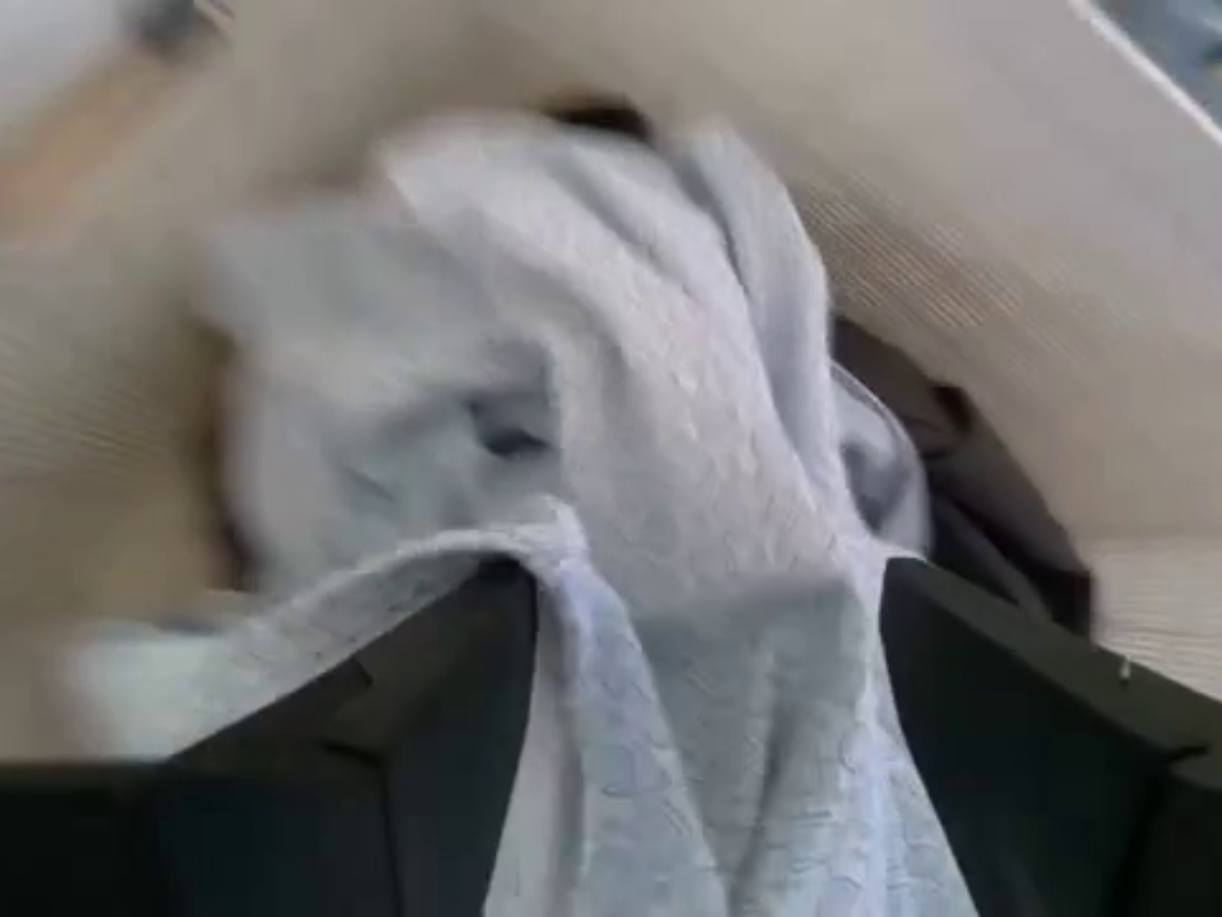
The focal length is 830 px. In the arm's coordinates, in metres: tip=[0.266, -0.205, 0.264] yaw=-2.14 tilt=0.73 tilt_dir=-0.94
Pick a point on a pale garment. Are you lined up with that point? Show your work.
Pale garment: at (668, 510)
Going straight down, the gripper lands at: (655, 621)
Error right in the picture ≈ 0.002 m
Error up in the picture ≈ 0.017 m
Picture right, in the arm's axes = (cos(yaw), sin(yaw)) = (cos(-2.14), sin(-2.14)) = (-0.539, -0.842)
Picture up, in the arm's axes = (-sin(yaw), cos(yaw)) = (0.842, -0.539)
Move = error right · picture right + error up · picture up = 0.002 · (-0.539, -0.842) + 0.017 · (0.842, -0.539) = (0.013, -0.011) m
Goal = tip + move = (0.266, -0.205) + (0.013, -0.011) = (0.279, -0.216) m
Length of the move = √(0.013² + (-0.011)²) = 0.017 m
Lined up (within 0.02 m)? 0.017 < 0.02, so yes
